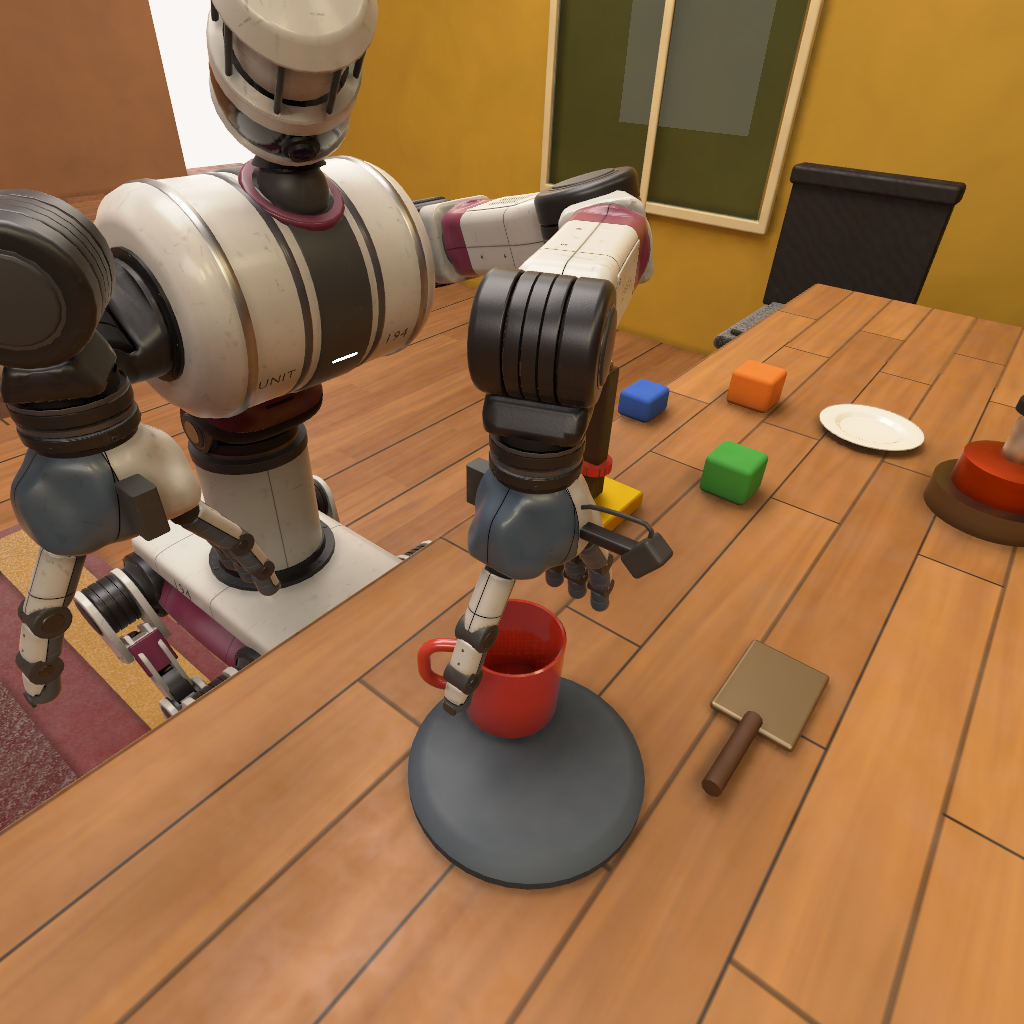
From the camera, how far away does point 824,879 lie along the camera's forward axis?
1.569ft

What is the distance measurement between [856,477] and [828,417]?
0.521 feet

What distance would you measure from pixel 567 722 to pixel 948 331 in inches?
53.82

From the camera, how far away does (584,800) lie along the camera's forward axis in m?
0.500

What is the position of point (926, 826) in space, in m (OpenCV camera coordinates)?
(0.320, 0.243, 0.514)

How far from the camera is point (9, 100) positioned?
5086 mm

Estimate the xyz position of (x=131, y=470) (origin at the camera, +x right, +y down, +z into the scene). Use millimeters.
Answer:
(-214, -23, 374)

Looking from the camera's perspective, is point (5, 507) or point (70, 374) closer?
point (70, 374)

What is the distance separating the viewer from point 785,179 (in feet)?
9.022

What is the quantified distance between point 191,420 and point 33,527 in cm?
55.9

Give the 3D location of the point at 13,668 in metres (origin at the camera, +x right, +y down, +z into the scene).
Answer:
(-1.154, 0.362, 1.541)

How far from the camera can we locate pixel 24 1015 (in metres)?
0.397

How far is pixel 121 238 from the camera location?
608mm

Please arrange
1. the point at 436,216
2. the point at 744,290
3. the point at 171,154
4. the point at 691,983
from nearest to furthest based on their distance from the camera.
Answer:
the point at 691,983 < the point at 436,216 < the point at 744,290 < the point at 171,154

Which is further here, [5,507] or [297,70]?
[5,507]

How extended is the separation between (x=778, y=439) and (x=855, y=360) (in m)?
0.410

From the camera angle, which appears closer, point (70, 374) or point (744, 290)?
point (70, 374)

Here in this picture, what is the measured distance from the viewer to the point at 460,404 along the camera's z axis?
9.116ft

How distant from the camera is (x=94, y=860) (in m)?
0.471

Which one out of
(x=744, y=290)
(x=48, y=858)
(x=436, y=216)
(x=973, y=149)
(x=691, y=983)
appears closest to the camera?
(x=691, y=983)

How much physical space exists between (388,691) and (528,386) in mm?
353

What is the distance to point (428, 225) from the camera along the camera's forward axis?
2.673 ft

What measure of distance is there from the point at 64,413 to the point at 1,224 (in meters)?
0.093
